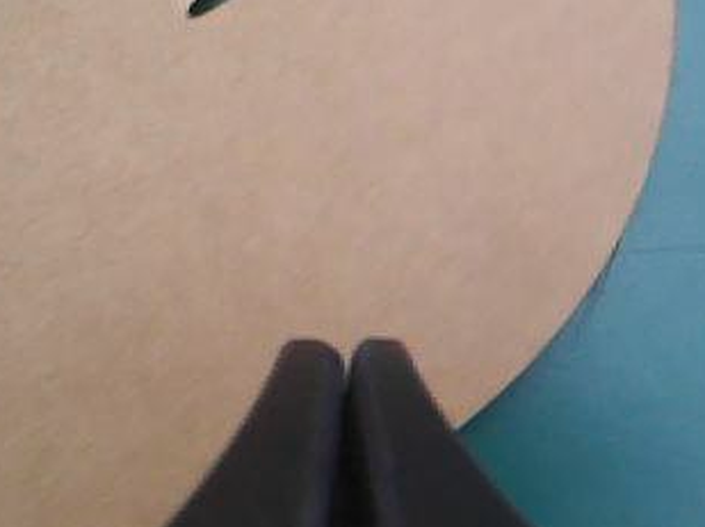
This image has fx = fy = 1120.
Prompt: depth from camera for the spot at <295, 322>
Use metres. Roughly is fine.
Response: 0.23 m.

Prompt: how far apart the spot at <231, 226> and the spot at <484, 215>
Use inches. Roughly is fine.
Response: 2 in.

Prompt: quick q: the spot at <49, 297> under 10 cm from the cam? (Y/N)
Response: N.

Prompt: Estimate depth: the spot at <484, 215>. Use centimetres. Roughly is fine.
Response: 23 cm.

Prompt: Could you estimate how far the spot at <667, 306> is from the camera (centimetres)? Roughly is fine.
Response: 23 cm.

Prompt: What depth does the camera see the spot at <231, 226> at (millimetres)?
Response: 231 mm.

